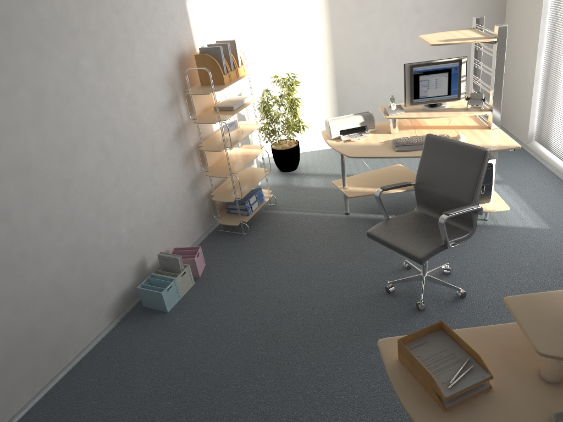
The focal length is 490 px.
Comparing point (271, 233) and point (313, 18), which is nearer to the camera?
point (271, 233)

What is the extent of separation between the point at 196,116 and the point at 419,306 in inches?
96.3

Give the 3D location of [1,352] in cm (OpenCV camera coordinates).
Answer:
(-168, 85, 293)

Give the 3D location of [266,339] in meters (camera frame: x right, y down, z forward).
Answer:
(-0.10, 0.89, 3.35)

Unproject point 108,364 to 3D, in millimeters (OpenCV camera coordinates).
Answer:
(-1192, 1059, 3360)

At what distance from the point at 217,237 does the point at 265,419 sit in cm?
213

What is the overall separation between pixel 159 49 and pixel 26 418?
2784 millimetres

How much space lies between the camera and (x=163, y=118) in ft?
13.1

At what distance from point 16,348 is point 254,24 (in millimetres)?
4036

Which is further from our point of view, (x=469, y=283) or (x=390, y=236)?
(x=469, y=283)

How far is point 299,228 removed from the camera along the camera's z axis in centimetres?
456

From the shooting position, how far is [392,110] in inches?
170

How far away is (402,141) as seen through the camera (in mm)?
4094

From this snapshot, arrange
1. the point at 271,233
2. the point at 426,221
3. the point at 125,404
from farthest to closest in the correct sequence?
the point at 271,233 → the point at 426,221 → the point at 125,404

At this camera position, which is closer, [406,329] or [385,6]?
[406,329]

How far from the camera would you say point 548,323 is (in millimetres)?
1950

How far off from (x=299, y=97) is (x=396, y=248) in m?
3.17

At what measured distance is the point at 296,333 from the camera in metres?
3.37

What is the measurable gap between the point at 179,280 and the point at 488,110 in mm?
2899

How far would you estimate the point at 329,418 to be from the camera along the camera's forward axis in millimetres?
2739

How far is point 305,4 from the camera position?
17.6 ft

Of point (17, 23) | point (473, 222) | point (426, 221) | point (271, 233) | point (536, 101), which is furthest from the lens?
point (536, 101)

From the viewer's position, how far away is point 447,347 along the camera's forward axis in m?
2.03
